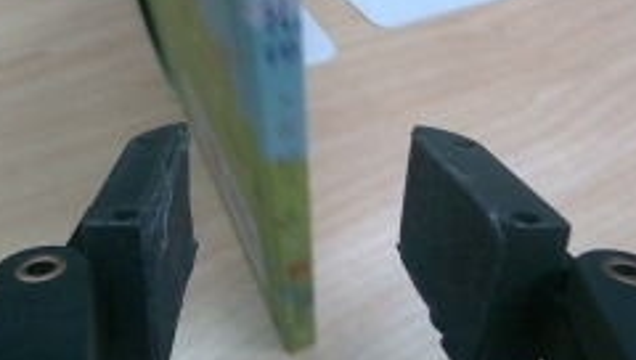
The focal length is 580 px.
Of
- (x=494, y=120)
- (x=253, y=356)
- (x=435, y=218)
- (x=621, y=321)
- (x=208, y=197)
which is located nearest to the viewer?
(x=621, y=321)

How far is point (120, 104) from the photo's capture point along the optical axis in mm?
254

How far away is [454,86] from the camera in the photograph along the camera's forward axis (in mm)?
266

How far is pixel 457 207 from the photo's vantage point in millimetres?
89

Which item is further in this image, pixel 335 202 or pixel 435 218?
pixel 335 202

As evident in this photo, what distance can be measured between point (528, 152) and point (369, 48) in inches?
3.60

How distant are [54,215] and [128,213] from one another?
6.12 inches

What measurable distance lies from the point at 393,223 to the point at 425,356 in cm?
5.0

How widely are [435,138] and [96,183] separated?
6.33 inches

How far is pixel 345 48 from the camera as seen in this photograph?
0.285m

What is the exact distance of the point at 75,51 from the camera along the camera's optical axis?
282 millimetres

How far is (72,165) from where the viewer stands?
228 mm

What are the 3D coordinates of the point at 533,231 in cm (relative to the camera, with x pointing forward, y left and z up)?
(7.6, -2.7, -0.6)

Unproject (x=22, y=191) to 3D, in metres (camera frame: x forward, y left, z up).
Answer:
(0.218, 0.118, -0.005)

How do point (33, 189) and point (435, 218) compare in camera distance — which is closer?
point (435, 218)

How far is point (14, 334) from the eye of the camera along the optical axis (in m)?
0.058

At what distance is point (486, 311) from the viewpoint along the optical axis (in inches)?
3.20

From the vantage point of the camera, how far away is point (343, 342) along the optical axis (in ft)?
0.588

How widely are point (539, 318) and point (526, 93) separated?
0.654 feet

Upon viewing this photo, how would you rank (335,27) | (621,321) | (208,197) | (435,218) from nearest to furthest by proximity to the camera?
(621,321) → (435,218) → (208,197) → (335,27)

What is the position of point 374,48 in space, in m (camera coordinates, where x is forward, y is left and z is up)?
(0.285, -0.027, 0.064)

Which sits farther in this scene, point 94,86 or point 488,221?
point 94,86
